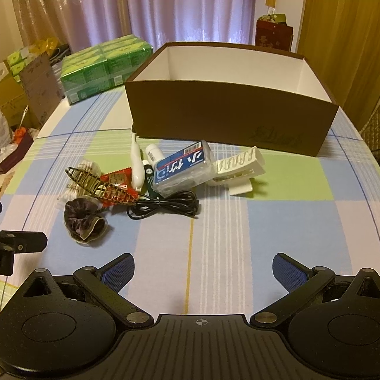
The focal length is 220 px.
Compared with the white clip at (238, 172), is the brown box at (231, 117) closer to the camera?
nope
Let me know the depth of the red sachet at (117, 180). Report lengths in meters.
0.297
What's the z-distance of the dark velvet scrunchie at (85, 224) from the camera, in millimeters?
251
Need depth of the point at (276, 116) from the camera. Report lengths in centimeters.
30.6
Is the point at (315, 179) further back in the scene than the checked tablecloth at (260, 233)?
yep
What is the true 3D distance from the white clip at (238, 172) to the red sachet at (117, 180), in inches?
6.6
